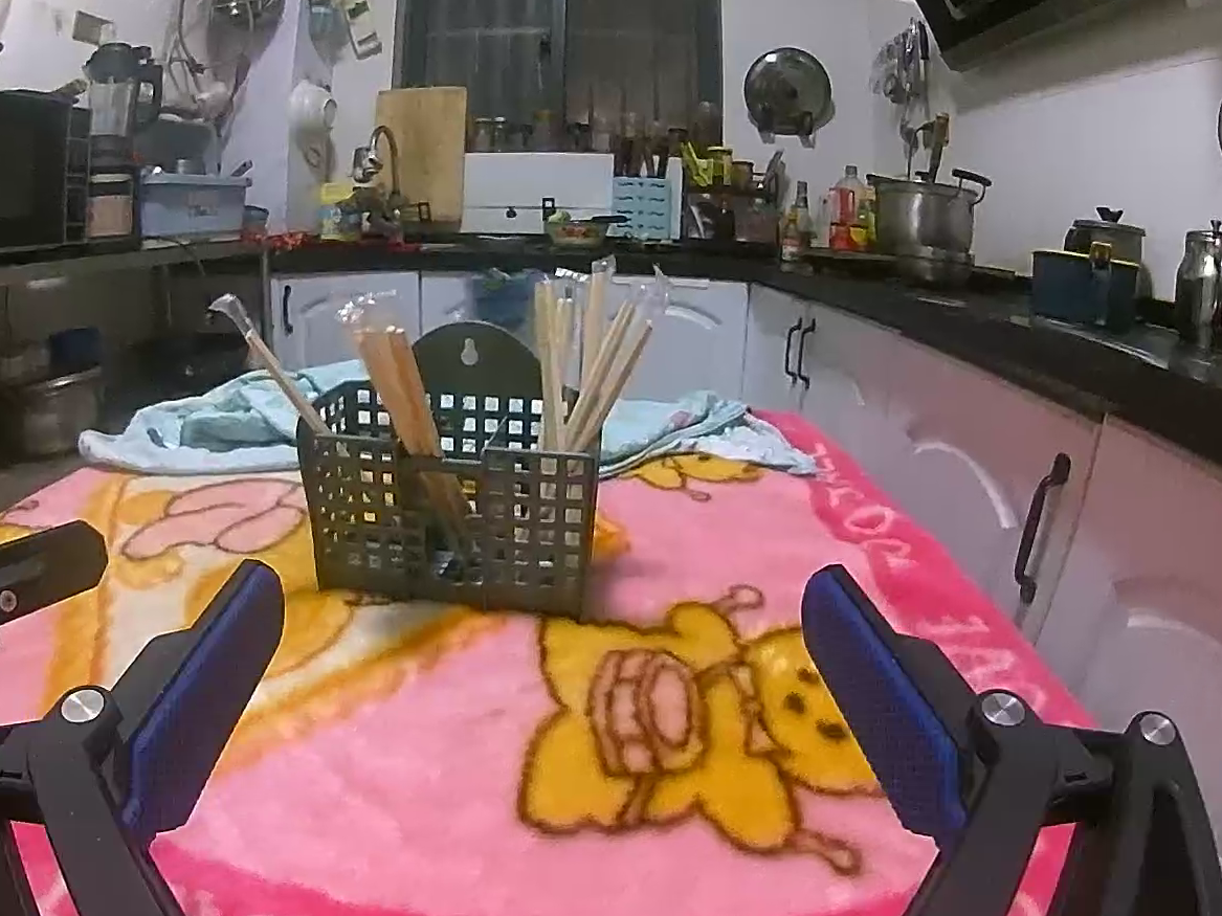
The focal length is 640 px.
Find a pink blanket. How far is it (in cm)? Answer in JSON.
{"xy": [621, 832], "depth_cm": 20.8}
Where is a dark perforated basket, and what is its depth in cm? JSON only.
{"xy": [523, 554], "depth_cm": 36.2}
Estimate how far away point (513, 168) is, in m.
2.044
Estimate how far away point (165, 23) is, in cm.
139.7
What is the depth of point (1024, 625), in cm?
39.5
